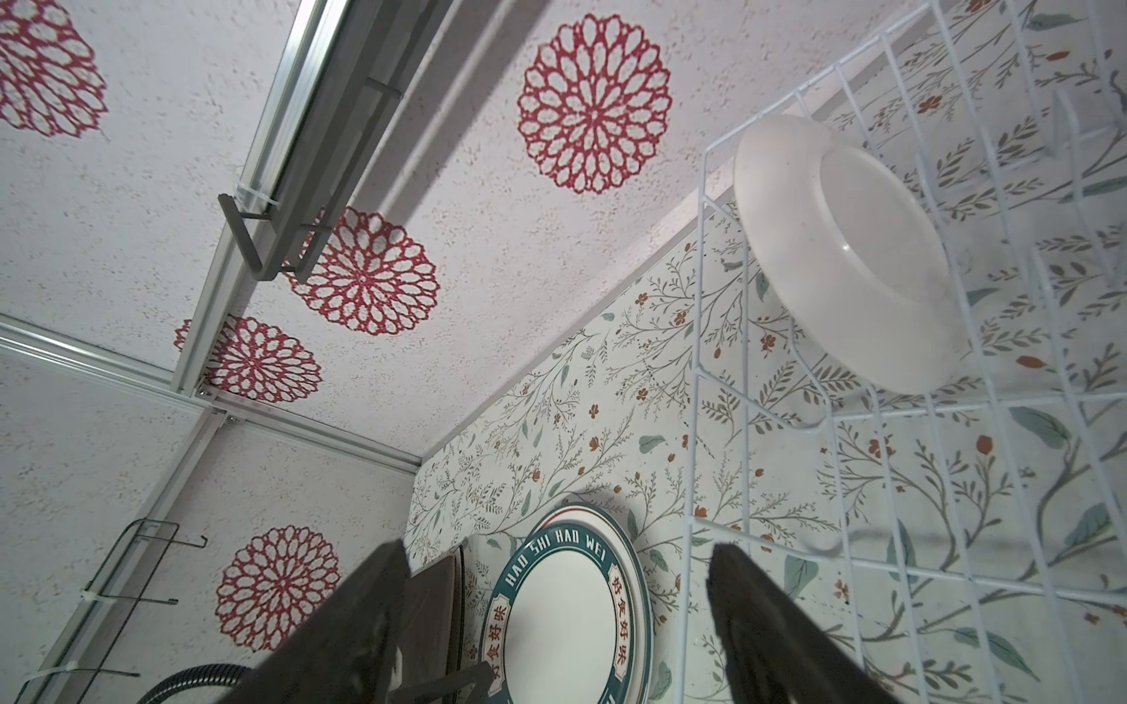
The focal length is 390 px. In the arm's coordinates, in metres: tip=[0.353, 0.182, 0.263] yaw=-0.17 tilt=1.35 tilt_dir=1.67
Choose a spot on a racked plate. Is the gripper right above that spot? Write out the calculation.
Racked plate: pixel (855, 256)
Where the gripper would land: (912, 658)
Gap right in the image ≈ 0.088 m, ignoring height (the point only appears left of the landing spot because of the viewpoint)
Gap up in the image ≈ 0.134 m
Image right, in the arm's axes = (cos(yaw), sin(yaw)) = (cos(-0.17), sin(-0.17)) = (0.986, -0.169)
Image up, in the arm's axes = (-sin(yaw), cos(yaw)) = (0.169, 0.986)
Move = gap right × image right + gap up × image up = 0.088 × (0.986, -0.169) + 0.134 × (0.169, 0.986) = (0.109, 0.117) m
Target = tip + move = (0.353, 0.182) + (0.109, 0.117) = (0.462, 0.299) m
Length of the move = √(0.109² + 0.117²) = 0.160 m
Lined up (within 0.02 m)? 0.160 ≥ 0.02, so no
